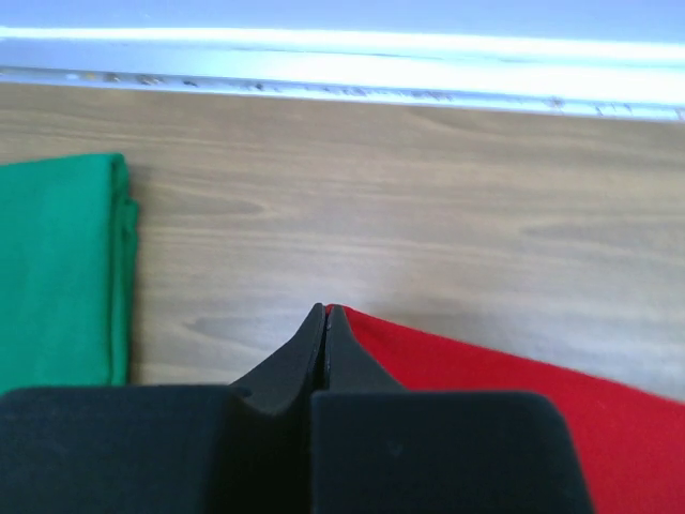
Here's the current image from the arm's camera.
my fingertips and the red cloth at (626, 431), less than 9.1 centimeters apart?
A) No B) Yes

A

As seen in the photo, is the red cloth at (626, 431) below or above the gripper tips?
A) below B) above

A

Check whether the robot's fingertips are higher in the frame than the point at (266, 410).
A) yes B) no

A

